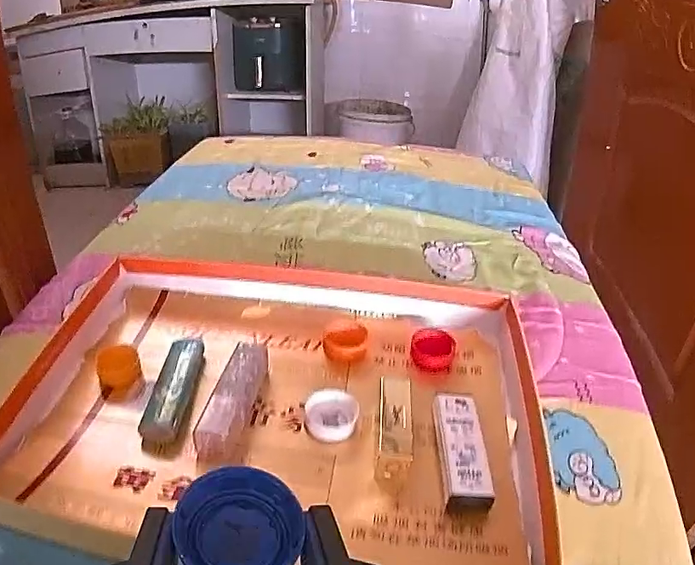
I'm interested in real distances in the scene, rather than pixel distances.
The distance of the spot at (x=656, y=209) from the spot at (x=235, y=111) is about 1529 mm.
The distance of the spot at (x=176, y=21) from the spot at (x=554, y=377) is about 1730 mm.
The distance of the spot at (x=271, y=461) from the spot at (x=410, y=26) is about 2119 mm.
In this image, the depth of the spot at (x=233, y=193) is roughly 583 mm.
The z-distance from the camera to the spot at (x=176, y=21) is 1589 mm.
